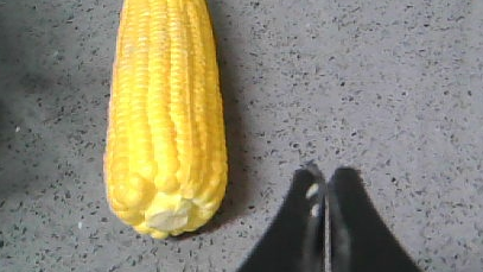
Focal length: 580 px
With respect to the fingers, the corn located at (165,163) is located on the left.
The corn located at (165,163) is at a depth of 22.8 cm.
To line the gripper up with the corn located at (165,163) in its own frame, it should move 6.1 cm to the left and 5.0 cm down.
